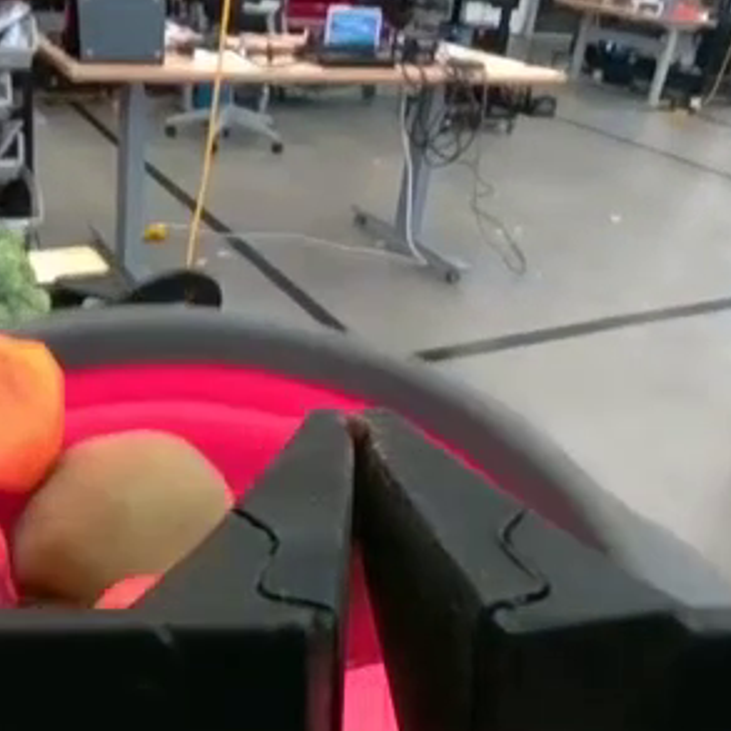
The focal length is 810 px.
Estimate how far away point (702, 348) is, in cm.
278.5
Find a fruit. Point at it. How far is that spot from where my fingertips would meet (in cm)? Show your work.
Where the fingertips would meet: pixel (346, 440), depth ≈ 10.9 cm
Fruit: pixel (128, 507), depth ≈ 18.6 cm
Forward = object depth − fingertip depth = 18.6 − 10.9 = 7.7 cm
Right of the fingertips ≈ -4.3 cm
Down from the fingertips ≈ 2.9 cm
Distance = √(forward² + right² + down²) = √(7.7² + (-4.3)² + 2.9²) = 9.3 cm
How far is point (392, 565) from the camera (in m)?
0.082
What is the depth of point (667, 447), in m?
2.194
